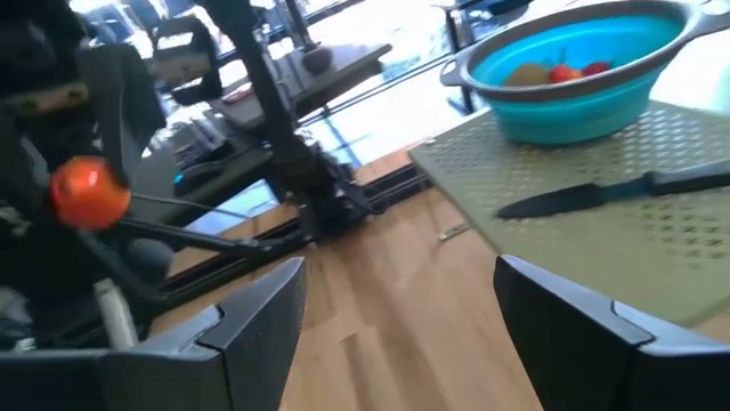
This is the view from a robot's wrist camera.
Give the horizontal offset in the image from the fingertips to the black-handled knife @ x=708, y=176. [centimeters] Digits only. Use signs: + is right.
+22.8
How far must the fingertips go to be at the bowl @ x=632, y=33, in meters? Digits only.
0.412
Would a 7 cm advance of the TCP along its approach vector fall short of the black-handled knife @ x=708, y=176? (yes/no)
Yes
